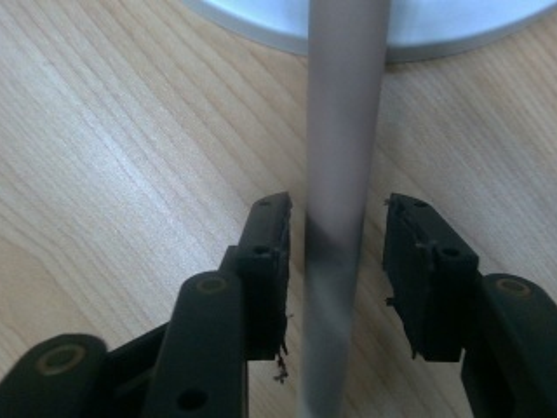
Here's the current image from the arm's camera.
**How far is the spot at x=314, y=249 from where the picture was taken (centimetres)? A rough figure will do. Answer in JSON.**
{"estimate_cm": 9}

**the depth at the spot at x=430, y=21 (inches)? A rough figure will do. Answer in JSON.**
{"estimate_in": 4}

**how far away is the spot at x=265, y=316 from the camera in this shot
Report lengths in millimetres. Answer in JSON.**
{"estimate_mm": 75}

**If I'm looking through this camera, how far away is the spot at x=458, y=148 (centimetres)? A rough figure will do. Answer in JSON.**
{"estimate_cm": 12}

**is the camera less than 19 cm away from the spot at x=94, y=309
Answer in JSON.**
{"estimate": true}

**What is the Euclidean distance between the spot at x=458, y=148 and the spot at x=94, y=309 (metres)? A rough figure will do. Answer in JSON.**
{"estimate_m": 0.13}

